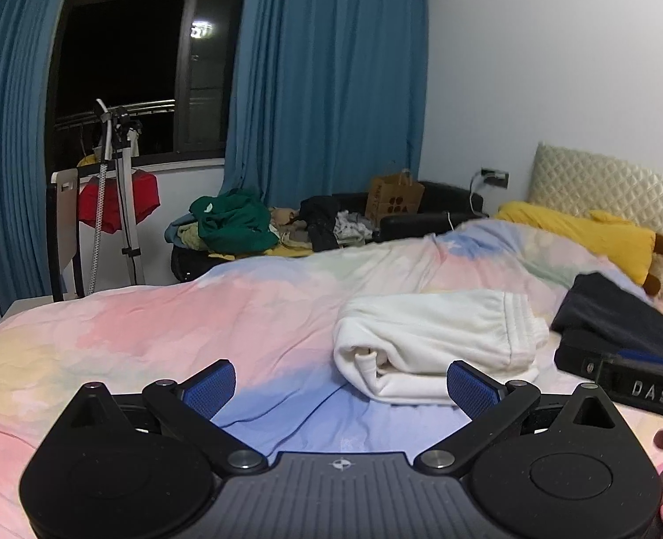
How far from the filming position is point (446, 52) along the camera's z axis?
1822 mm

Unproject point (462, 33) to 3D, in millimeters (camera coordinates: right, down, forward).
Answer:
(853, -1585, 1652)

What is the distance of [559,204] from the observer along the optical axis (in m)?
1.258

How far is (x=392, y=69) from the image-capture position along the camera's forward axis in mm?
1937

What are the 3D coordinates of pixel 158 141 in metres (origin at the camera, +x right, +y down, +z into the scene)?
(-1.076, -0.803, 1.745)

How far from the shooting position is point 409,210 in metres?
2.067

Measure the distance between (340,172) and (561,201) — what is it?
4.351ft

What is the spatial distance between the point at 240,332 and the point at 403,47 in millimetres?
2233

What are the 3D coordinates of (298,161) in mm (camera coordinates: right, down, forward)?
(-199, -647, 1905)

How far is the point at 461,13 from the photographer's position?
1.603 metres

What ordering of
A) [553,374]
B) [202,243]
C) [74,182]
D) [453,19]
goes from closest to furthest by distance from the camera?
[553,374], [74,182], [202,243], [453,19]

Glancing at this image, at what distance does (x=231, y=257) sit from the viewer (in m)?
1.401

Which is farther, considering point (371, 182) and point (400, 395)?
point (371, 182)

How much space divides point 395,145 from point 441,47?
0.840 metres

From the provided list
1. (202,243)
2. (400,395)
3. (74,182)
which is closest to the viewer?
(400,395)

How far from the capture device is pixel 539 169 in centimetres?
134.3

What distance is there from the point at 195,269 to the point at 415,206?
139.6 centimetres

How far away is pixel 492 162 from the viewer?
5.685 ft

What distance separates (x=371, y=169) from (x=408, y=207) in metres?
0.369

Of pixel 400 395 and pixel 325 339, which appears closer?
pixel 400 395

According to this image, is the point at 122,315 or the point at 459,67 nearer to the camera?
the point at 122,315

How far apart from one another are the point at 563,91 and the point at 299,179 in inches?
63.26

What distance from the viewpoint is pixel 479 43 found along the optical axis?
157.3 centimetres
